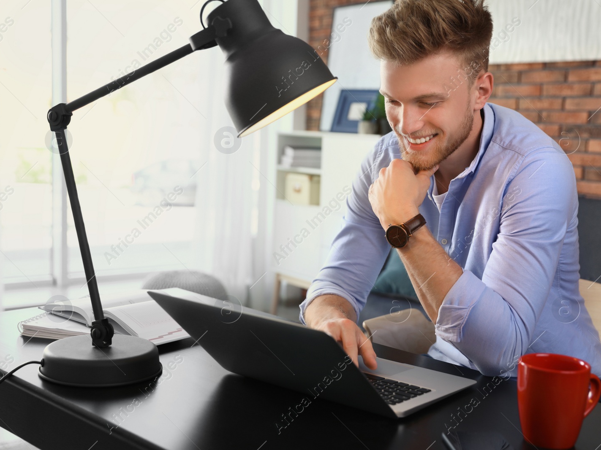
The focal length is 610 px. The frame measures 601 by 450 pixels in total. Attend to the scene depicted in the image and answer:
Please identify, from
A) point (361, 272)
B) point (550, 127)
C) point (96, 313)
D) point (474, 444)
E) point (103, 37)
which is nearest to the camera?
point (474, 444)

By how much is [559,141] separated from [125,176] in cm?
275

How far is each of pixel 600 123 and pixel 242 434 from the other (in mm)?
2849

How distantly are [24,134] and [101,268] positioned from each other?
1004mm

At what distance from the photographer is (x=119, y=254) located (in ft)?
13.8

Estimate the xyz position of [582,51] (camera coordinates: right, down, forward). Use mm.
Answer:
(1413, -871, 3013)

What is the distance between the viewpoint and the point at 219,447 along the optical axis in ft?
2.41

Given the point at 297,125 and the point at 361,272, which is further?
the point at 297,125

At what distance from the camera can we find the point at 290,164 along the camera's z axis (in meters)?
4.38

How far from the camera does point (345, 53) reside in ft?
14.2

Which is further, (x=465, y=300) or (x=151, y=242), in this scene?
(x=151, y=242)

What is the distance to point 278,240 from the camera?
4582 mm

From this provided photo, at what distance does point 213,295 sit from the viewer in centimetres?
346

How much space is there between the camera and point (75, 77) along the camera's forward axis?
12.8ft

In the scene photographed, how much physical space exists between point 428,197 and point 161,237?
316 centimetres

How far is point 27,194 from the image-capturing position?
150 inches

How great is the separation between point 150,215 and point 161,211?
0.10 m

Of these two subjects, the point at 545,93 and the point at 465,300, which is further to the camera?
the point at 545,93

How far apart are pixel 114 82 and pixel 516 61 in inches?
111

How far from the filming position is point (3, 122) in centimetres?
362

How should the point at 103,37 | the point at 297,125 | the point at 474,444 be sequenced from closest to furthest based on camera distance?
the point at 474,444
the point at 103,37
the point at 297,125

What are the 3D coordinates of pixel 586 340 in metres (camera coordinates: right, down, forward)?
(0.66, 0.27, 1.40)

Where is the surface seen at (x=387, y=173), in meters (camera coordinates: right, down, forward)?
(0.20, -0.12, 1.40)
